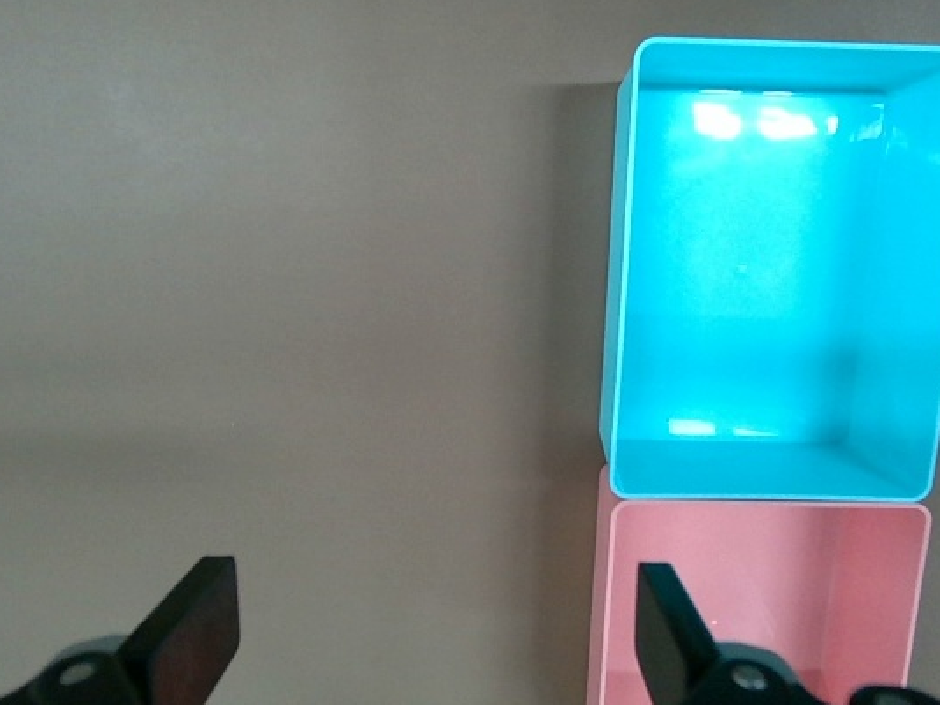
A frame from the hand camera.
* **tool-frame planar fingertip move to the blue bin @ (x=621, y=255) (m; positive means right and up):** [+0.11, +0.07]
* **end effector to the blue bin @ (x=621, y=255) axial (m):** 0.34
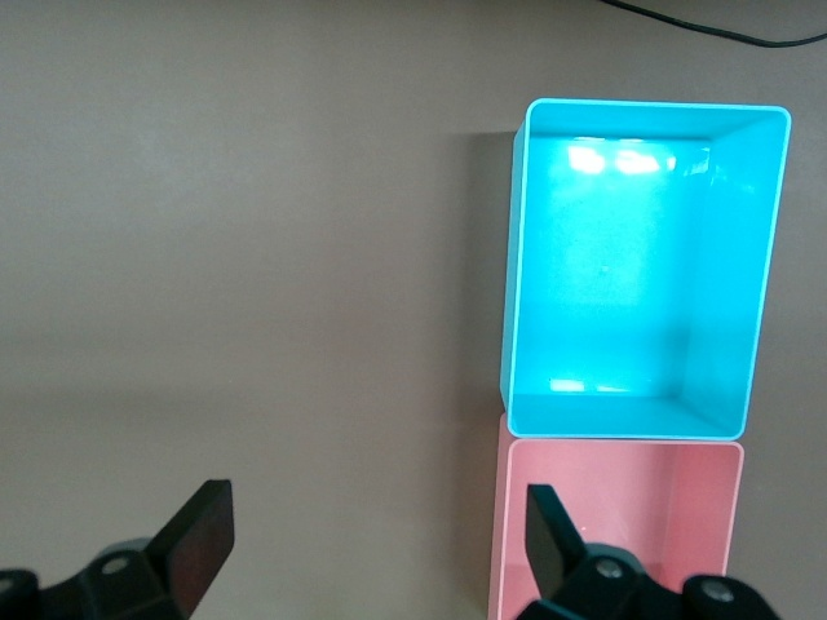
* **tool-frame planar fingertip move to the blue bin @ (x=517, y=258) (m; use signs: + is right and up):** [+0.11, +0.07]
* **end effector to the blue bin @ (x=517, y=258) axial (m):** 0.32
